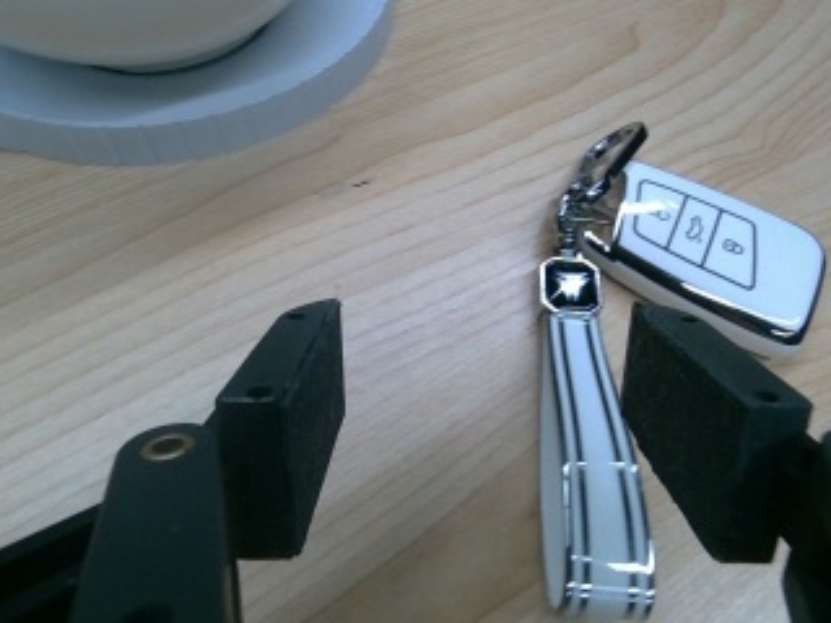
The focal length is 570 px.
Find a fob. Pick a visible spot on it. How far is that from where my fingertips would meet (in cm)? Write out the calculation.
Where the fingertips would meet: at (479, 349), depth: about 11.4 cm
Fob: at (720, 260), depth: about 15.2 cm
Ahead = object depth - fingertip depth = 15.2 - 11.4 = 3.8 cm
Right of the fingertips: about 6.9 cm
Down from the fingertips: about -2.1 cm
Straight-line distance = sqrt(ahead^2 + right^2 + down^2) = sqrt(3.8^2 + 6.9^2 + (-2.1)^2) = 8.2 cm
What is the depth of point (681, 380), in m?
0.084
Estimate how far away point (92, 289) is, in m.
0.151
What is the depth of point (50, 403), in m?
0.136
